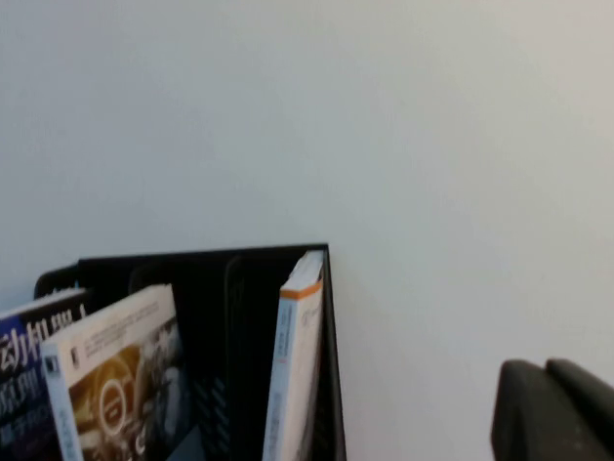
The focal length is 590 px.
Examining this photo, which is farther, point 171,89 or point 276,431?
point 171,89

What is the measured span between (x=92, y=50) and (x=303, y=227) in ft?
0.832

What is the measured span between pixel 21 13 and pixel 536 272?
20.78 inches

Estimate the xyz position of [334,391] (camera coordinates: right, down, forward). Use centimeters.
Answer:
(2.5, 14.5, 53.1)

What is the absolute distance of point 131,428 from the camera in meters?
0.432

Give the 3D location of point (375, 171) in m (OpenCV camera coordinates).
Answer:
(0.062, -0.054, 0.542)

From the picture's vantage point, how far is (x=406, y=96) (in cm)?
53.0

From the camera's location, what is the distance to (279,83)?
54.1 cm

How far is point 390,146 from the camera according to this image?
0.537 meters

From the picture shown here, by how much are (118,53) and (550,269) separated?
1.446 feet

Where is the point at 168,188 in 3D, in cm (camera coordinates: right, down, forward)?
(-13.3, -4.0, 57.1)

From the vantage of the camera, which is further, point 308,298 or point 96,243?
point 96,243

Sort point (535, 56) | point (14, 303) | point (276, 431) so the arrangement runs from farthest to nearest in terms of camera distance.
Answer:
point (14, 303) > point (535, 56) > point (276, 431)

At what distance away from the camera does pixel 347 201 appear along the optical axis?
0.549 metres

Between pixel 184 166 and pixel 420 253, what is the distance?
237 millimetres

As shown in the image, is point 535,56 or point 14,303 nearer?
point 535,56

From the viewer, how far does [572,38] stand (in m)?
0.509

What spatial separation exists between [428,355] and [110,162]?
355mm

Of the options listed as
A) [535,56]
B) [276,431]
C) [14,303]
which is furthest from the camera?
[14,303]

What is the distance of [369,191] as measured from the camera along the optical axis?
0.546 m

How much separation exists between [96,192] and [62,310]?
14.0 centimetres

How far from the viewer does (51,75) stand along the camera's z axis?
56.2cm

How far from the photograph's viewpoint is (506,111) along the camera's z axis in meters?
0.524
